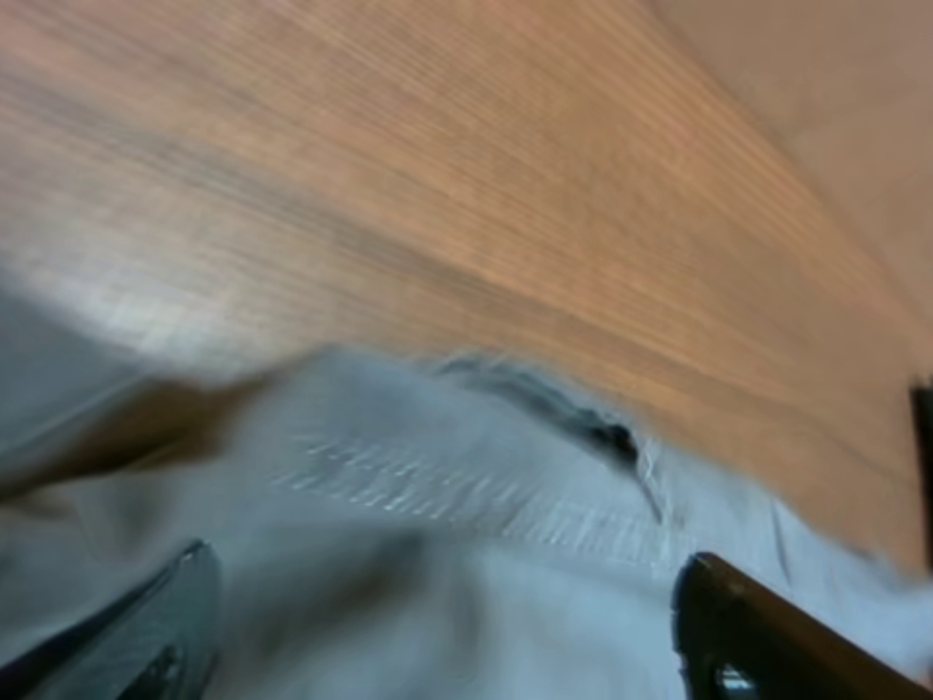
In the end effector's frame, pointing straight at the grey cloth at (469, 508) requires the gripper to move down.
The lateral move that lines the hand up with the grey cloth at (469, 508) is 0.6 centimeters to the right.
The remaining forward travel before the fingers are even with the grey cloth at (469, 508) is 6.3 centimeters.
